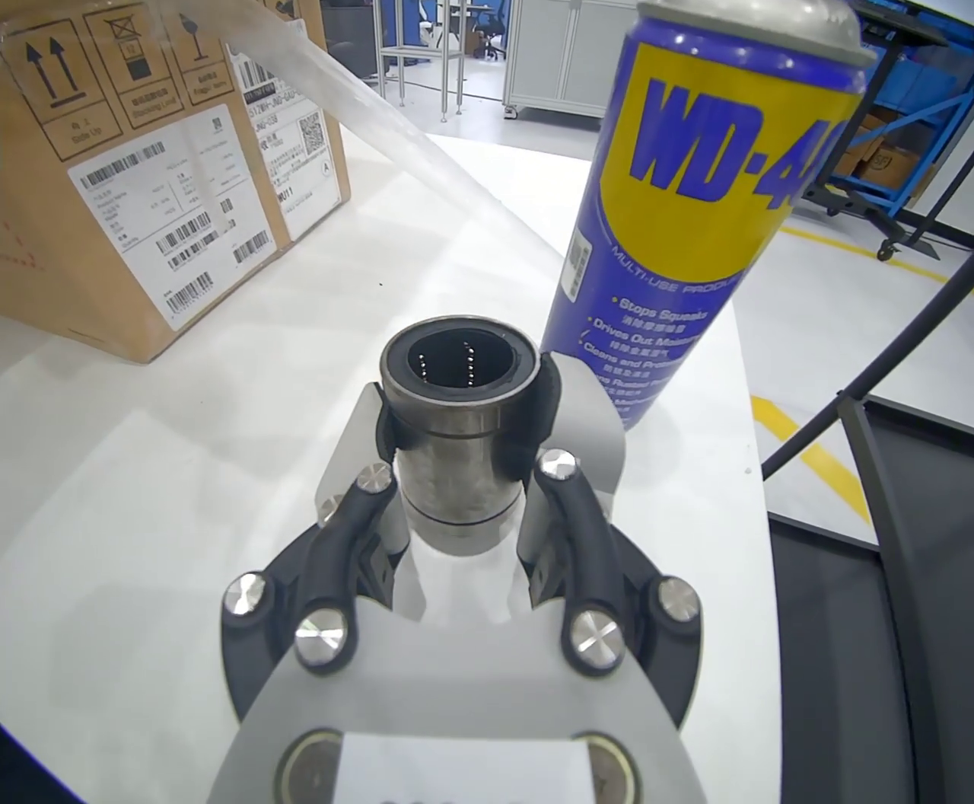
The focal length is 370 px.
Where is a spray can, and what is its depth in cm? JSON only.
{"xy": [686, 227], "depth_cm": 10.2}
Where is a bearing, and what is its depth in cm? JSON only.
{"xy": [459, 425], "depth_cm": 9.7}
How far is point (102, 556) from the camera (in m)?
0.142
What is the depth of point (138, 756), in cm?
10.4
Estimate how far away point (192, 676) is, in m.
0.120
